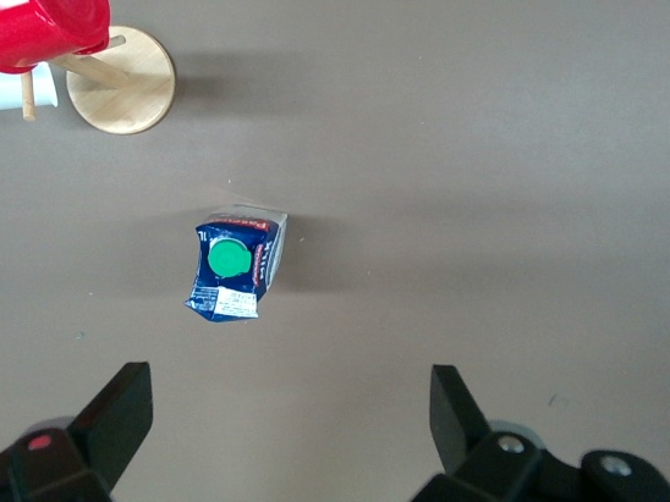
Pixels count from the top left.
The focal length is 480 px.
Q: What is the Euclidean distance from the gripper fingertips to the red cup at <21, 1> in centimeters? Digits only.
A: 25.9
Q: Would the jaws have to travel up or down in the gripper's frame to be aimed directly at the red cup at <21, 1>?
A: up
